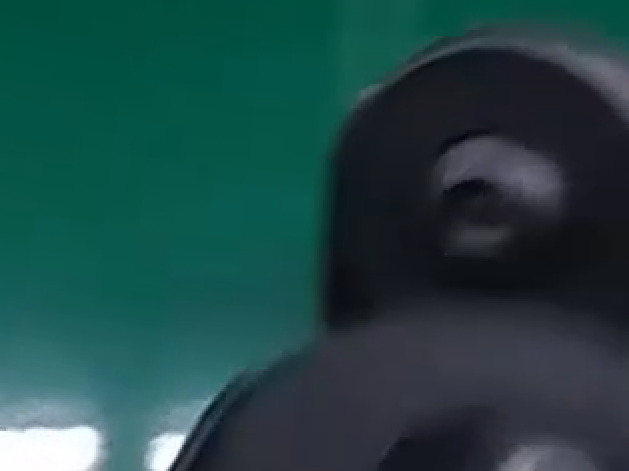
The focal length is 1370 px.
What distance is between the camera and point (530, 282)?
0.41 meters

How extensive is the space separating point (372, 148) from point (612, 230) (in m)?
0.08

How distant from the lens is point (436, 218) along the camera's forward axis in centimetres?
42.4

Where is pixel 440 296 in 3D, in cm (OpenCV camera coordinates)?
(3.8, 1.9, 42.2)

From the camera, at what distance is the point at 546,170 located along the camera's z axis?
0.41m

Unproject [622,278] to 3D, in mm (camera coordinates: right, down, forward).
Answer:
(89, 12, 402)

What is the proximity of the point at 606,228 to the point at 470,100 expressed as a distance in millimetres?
56

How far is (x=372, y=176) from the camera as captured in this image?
434 mm

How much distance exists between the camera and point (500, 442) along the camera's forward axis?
220mm

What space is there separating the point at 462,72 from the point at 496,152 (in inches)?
1.05

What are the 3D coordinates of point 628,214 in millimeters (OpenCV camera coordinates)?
(90, -6, 400)

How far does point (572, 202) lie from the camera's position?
1.336ft

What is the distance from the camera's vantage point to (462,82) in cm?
42.0

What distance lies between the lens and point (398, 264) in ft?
1.41

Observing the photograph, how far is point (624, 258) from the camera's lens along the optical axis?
1.316 feet
